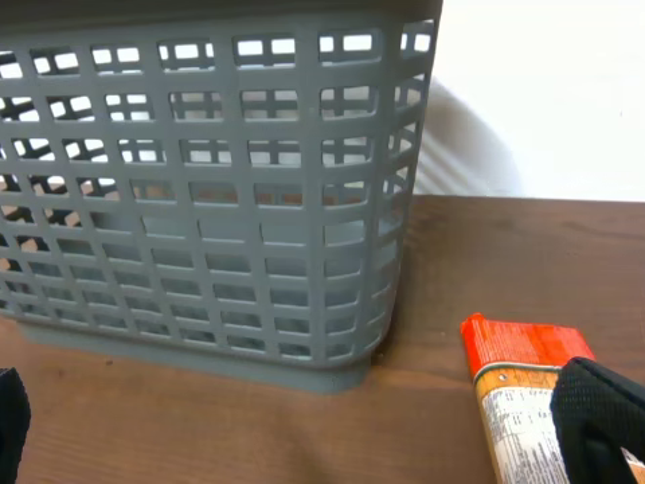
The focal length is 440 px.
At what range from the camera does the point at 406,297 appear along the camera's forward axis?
41.2cm

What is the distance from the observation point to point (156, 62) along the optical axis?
0.179 meters

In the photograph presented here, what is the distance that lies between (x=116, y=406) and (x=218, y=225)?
17.6 centimetres

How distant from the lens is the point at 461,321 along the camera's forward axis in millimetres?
382

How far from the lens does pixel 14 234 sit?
27.1 cm

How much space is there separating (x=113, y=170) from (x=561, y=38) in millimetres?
498

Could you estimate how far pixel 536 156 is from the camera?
22.33 inches

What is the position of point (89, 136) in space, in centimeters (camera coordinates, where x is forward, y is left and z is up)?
(20.8, 11.6, 5.3)

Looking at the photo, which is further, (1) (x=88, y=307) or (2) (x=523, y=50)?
(2) (x=523, y=50)

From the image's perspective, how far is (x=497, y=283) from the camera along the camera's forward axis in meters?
0.430

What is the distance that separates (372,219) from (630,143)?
0.473 metres

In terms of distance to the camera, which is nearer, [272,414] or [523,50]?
[272,414]

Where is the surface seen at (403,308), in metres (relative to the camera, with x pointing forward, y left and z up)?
(0.400, -0.073, -0.060)

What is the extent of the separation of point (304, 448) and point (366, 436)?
0.041 m

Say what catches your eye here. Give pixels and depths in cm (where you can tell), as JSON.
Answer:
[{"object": "orange packet", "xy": [526, 390], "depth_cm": 27.3}, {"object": "container", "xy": [163, 188]}]

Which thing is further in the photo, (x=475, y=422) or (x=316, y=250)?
(x=475, y=422)

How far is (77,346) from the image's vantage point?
0.351 metres

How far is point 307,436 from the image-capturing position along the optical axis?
285 mm
